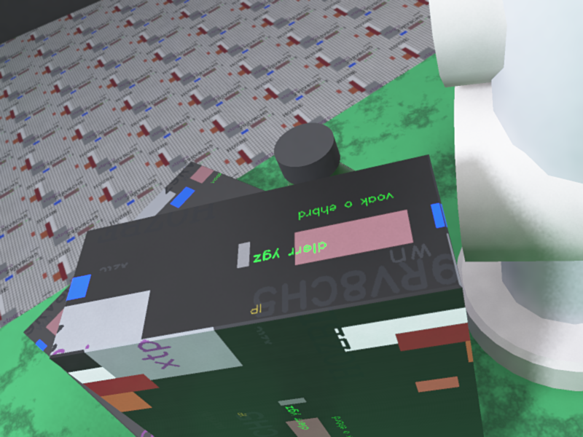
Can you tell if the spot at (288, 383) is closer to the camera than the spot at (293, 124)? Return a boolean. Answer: True
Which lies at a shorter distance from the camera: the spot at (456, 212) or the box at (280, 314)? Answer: The box at (280, 314)
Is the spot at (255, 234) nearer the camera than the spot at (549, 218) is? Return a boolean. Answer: True
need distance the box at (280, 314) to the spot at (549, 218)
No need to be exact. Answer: 6 inches
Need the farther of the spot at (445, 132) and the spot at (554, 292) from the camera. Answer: The spot at (445, 132)
